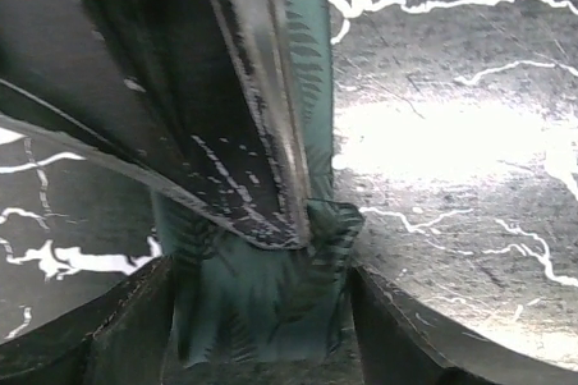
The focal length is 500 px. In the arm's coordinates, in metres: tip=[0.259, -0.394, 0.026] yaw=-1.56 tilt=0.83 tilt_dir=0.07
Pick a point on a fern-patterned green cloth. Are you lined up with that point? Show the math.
Fern-patterned green cloth: pixel (251, 302)
Going straight down, the gripper lands at: (265, 275)
Offset right in the picture ~ -0.003 m
Offset up in the picture ~ -0.007 m
Picture right, in the arm's axes = (cos(yaw), sin(yaw)) = (cos(-1.56), sin(-1.56)) = (0.011, -1.000)
Picture up, in the arm's axes = (-sin(yaw), cos(yaw)) = (1.000, 0.011)
Move = offset right * picture right + offset up * picture up = -0.003 * (0.011, -1.000) + (-0.007) * (1.000, 0.011) = (-0.007, 0.003) m
Goal = tip + move = (0.259, -0.394) + (-0.007, 0.003) = (0.252, -0.391) m
Length of the move = sqrt((-0.007)**2 + 0.003**2) = 0.008 m
Lined up (within 0.02 m)? 0.008 < 0.02, so yes
